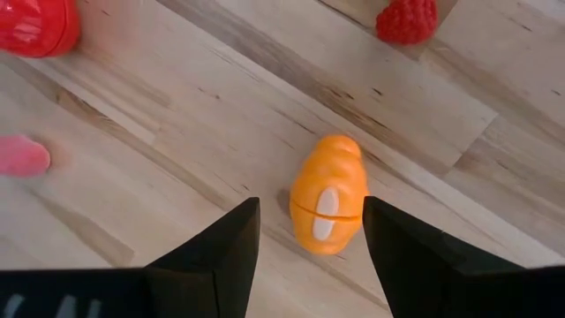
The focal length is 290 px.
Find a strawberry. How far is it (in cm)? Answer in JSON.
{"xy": [407, 21], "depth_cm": 12.8}
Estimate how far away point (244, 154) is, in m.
0.185
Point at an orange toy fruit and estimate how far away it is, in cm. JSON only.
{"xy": [328, 191], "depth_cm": 14.6}
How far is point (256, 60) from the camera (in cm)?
16.7
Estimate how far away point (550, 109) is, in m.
0.139
